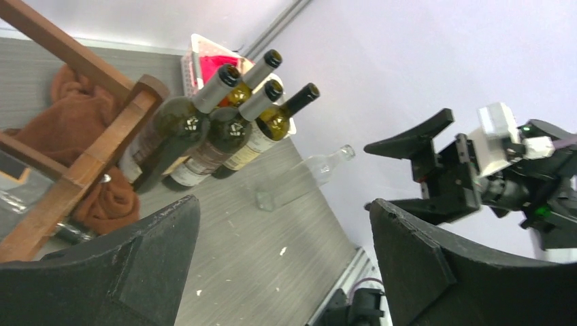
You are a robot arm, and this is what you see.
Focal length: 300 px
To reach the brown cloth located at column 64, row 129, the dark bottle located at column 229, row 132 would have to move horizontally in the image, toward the left.
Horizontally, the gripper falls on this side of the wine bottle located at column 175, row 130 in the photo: right
